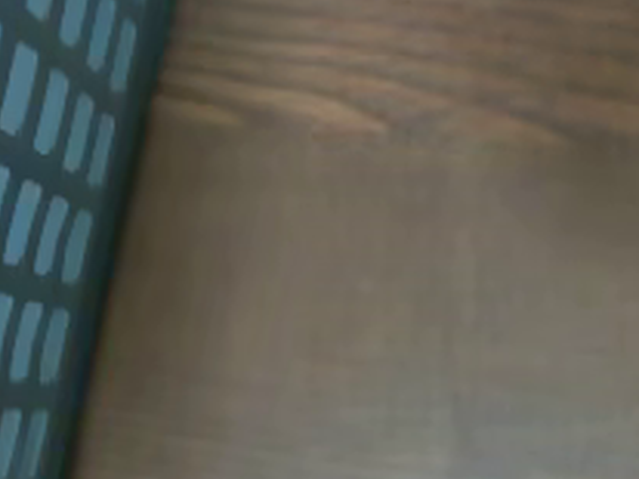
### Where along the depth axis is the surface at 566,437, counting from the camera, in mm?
372 mm

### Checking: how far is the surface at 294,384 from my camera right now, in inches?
15.9 in

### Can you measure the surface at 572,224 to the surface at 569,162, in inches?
1.0 in

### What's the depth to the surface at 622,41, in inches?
15.6 in

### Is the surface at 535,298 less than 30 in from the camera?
yes

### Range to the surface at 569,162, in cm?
39.3 cm

